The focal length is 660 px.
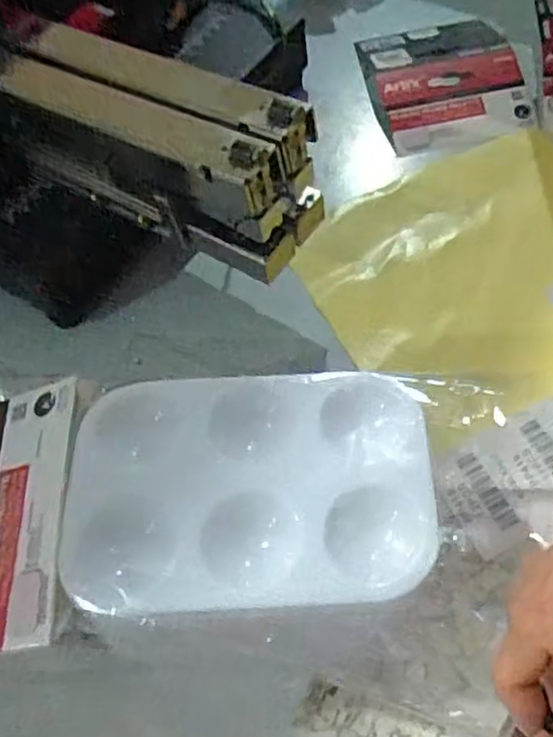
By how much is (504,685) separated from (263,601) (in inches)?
3.14

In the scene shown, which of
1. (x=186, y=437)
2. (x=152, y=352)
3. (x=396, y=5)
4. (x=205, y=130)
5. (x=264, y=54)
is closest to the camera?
(x=186, y=437)

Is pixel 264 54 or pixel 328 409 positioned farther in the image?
pixel 264 54

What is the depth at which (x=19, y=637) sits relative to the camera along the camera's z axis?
21.8 centimetres

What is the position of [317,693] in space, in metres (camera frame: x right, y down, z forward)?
(0.018, 0.146, 0.285)

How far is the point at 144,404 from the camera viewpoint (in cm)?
24.9

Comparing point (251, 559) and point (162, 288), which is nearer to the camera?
point (251, 559)

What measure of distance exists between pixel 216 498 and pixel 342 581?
5.2 centimetres

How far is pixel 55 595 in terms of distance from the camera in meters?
0.219

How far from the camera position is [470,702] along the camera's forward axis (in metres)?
0.275

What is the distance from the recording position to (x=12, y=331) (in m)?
0.408

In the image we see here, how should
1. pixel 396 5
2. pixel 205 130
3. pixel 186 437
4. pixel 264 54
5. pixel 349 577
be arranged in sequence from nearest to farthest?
1. pixel 349 577
2. pixel 186 437
3. pixel 205 130
4. pixel 264 54
5. pixel 396 5

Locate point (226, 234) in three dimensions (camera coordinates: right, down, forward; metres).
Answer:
(-0.024, -0.065, 0.343)

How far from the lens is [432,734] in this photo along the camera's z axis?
0.270 m

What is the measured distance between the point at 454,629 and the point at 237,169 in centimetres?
22.8

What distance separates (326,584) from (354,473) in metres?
0.040

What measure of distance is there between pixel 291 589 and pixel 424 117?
1.189 ft

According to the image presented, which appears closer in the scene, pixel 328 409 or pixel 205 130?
pixel 328 409

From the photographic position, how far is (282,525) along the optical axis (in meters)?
0.219

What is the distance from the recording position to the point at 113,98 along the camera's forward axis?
344 millimetres

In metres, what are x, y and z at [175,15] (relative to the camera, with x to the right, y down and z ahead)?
(-0.067, -0.242, 0.496)

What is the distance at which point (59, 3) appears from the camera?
48.3cm

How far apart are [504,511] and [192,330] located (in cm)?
20.6
